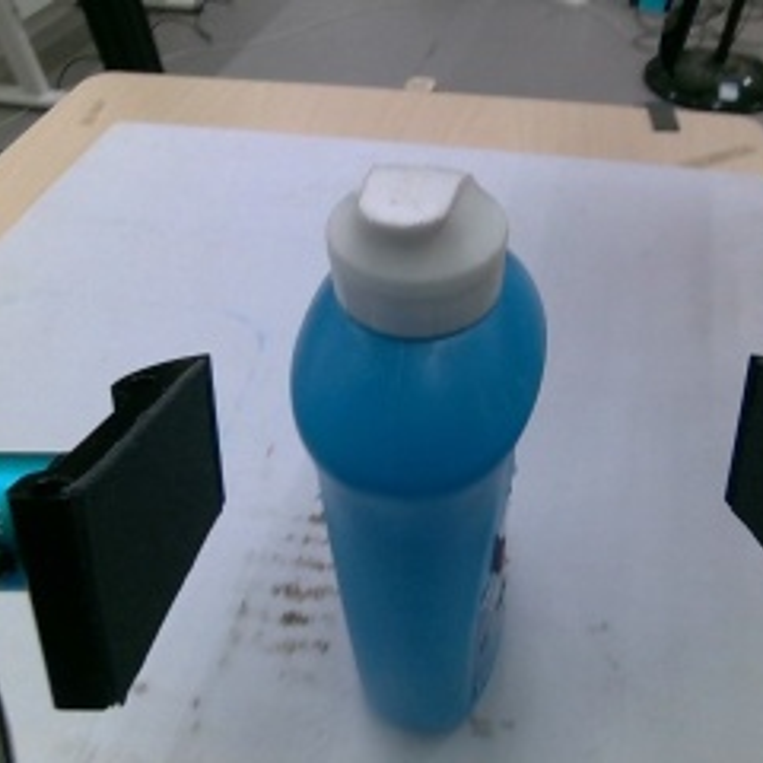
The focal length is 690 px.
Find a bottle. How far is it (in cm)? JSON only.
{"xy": [424, 332], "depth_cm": 12.1}
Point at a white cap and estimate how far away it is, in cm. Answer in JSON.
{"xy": [418, 230], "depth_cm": 10.9}
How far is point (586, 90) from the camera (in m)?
1.940
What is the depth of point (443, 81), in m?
1.994
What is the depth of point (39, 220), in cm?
45.4
